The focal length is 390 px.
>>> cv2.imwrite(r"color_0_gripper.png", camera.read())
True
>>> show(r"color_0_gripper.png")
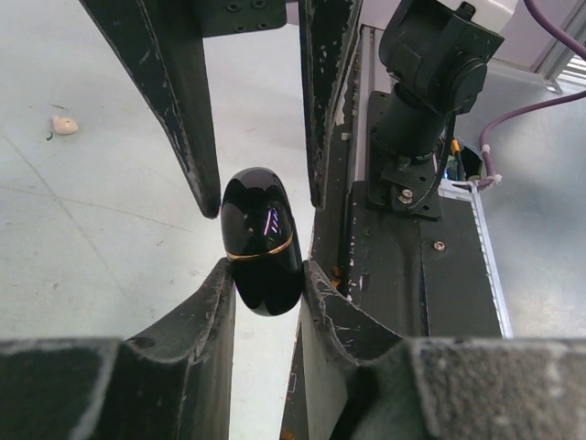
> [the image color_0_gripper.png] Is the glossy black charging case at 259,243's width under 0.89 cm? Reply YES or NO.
NO
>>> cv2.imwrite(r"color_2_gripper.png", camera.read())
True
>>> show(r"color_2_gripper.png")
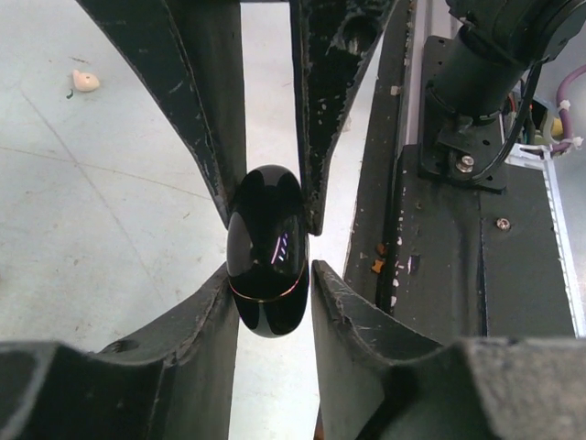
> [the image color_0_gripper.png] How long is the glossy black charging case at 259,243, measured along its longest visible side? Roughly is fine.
~5 cm
